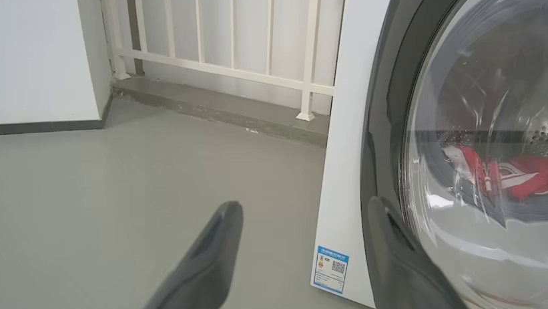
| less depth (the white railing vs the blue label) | blue label |
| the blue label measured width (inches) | 2.3 |
